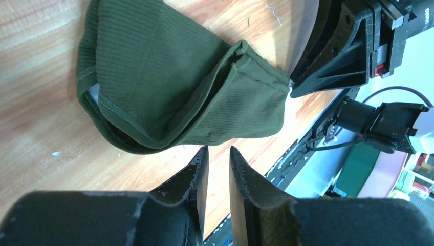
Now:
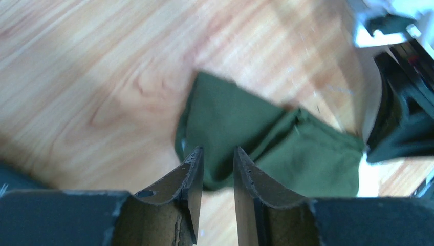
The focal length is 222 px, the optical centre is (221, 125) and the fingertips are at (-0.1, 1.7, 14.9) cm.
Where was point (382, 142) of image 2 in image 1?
[311, 74]
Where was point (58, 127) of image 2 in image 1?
out of view
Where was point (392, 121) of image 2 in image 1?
[327, 51]
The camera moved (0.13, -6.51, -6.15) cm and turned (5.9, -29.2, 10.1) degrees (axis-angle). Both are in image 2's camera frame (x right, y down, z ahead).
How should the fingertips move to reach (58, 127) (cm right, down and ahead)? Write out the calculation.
Match in image 1: out of view, so can't triangulate
Depth by eye ≈ 14.4 cm
Right of the camera = (x − centre x) × depth / focal length = (58 − 221) × 14.4 / 222 = -10.6 cm
Down from the camera = (y − centre y) × depth / focal length = (127 − 125) × 14.4 / 222 = 0.1 cm
Offset = (right, down, depth) − fingertips = (-10.6, 0.1, 14.4) − (-0.1, 1.7, 14.9) = (-10.5, -1.6, -0.5) cm
Would closing now pinch that exact spot? no
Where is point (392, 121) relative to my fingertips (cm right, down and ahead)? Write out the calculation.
Match in image 1: (327, 51)
Lens distortion: small
Corrected for the turn = (327, 51) rotated by (-5.9, 29.2, -10.1) degrees = (497, 7)
Parallax in y = 7 − 121 = -114 px
Pixels from centre = 7 − 125 = -118 px
Depth = (focal length × move down − pixels from centre × move ahead) / parallax = (222 × (-6.51) − (-118) × (-6.15)) / (-114) = (-1445.22 − 725.7) / (-114) = -2170.92 / (-114) = 19.0 cm
Right of the camera ≈ 14.9 cm
Down from the camera ≈ -0.3 cm
Offset = (right, down, depth) − fingertips = (14.9, -0.3, 19.0) − (-0.1, 1.7, 14.9) = (15.0, -2.0, 4.1) cm
Would closing now pinch that exact spot? no
